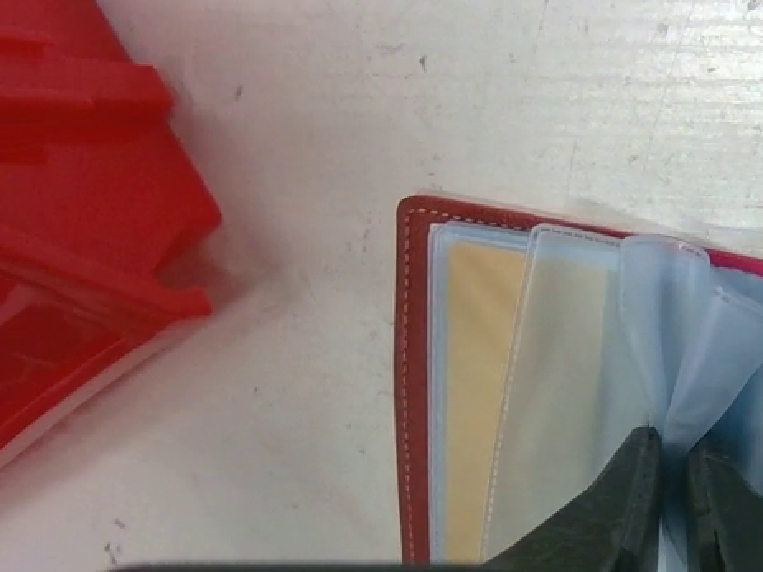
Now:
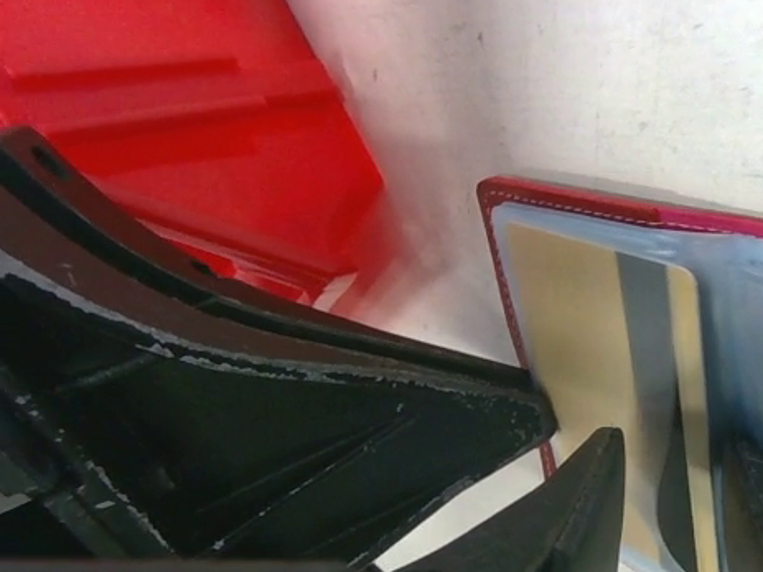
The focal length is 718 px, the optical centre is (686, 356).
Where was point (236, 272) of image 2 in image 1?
[24, 310]
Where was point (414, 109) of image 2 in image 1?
[297, 133]
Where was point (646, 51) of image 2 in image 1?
[647, 88]
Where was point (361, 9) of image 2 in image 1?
[232, 15]
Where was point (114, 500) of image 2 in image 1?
moved
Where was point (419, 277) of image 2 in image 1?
[258, 331]
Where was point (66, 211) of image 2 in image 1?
moved
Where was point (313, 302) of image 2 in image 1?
[126, 355]
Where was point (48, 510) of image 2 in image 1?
moved
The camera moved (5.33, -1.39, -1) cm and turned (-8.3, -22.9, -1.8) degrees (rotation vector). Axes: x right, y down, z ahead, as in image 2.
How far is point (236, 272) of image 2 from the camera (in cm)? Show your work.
Same point in image 1: (24, 310)
Lens distortion: too large to triangulate
Depth ≈ 19.1 cm
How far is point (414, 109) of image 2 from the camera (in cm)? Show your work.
Same point in image 1: (297, 133)
Lens distortion: small
Without the rotation = (297, 133) rotated by (8.3, 22.9, 1.8) degrees = (614, 40)
Parallax in x = 614 − 414 = 200 px
Pixels from centre = 614 − 686 = -72 px
Depth = (focal length × move right − pixels from centre × move ahead) ÷ parallax = (718 × 5.33 − (-72) × (-1)) ÷ 200 = (3826.94 − 72) ÷ 200 = 3754.94 ÷ 200 = 18.8 cm
